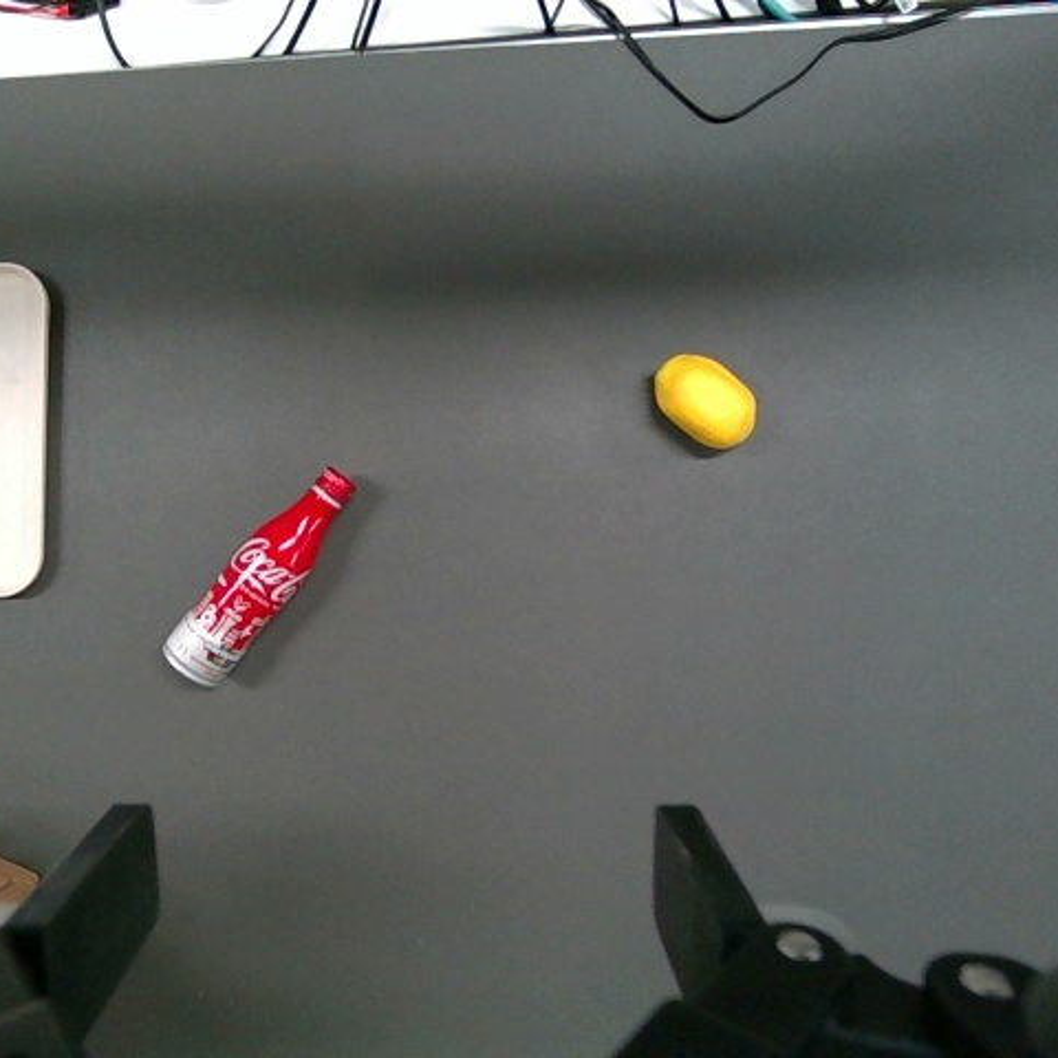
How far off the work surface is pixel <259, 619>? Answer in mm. 29 mm
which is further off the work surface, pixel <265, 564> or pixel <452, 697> pixel <265, 564>
